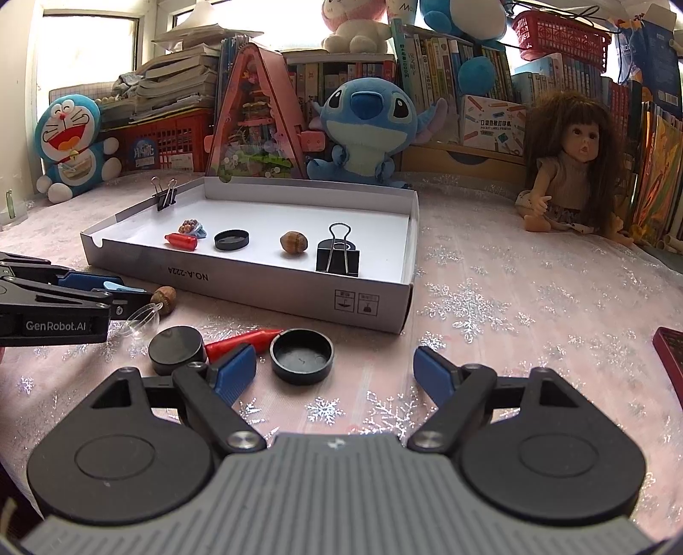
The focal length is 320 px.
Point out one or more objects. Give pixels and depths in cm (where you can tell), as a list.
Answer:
- black lid (302,357): 16.6 cm
- black disc (176,348): 15.3 cm
- shallow grey box lid (256,278): 19.4 cm
- red cap (241,340)
- clear suction cup (141,319)

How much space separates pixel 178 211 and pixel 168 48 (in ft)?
1.74

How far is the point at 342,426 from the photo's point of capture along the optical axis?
0.435ft

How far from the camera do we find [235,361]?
0.11 meters

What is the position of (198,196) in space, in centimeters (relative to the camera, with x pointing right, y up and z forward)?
(-20.0, 10.8, 41.4)

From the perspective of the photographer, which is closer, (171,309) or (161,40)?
(171,309)

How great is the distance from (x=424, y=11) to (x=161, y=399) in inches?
27.58

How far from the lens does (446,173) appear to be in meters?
0.51

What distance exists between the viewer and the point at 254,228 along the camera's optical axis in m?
0.33

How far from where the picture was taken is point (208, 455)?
0.161 ft

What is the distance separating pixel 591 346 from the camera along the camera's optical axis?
0.17 meters

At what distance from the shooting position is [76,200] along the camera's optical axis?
473 mm

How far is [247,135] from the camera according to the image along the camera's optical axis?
474mm

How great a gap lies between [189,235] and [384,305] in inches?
8.51

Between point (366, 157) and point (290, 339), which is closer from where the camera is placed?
point (290, 339)

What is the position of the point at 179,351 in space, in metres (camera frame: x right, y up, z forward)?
(-0.084, -0.042, 0.150)

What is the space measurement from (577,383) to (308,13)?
34.43 inches

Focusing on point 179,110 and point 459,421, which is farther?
point 179,110
